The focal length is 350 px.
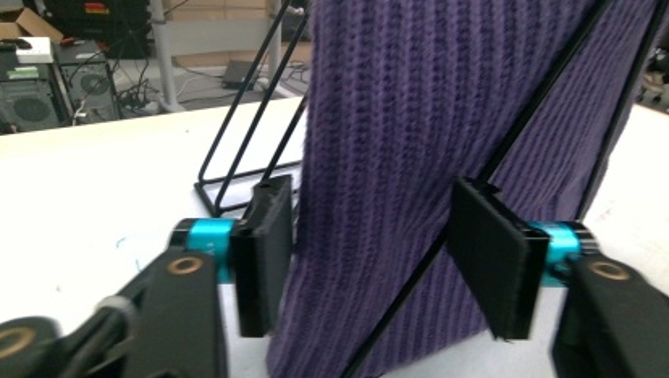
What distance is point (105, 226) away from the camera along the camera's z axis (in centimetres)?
20.0

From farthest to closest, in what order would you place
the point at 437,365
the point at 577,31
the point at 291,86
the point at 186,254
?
the point at 291,86 > the point at 437,365 > the point at 577,31 > the point at 186,254

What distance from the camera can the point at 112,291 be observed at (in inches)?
6.55

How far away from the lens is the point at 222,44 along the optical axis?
1.74 m

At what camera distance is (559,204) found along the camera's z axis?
0.16 m

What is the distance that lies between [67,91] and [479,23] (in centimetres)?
156.5

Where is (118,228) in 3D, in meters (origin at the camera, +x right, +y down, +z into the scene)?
(-0.123, 0.023, 0.200)

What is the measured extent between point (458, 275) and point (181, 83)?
7.610 feet

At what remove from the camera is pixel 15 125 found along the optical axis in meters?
1.10

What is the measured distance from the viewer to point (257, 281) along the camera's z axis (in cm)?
7.1

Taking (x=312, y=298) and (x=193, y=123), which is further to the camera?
(x=193, y=123)

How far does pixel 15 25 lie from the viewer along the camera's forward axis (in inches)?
69.47

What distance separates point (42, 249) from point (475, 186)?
212 millimetres

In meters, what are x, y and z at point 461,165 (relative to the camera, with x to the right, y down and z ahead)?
(0.033, -0.006, 0.091)

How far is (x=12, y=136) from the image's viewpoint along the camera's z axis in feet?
0.92

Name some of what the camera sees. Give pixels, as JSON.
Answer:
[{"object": "black wire stand", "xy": [243, 147]}]

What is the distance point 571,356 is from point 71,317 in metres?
0.18

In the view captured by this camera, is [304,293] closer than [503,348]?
Yes
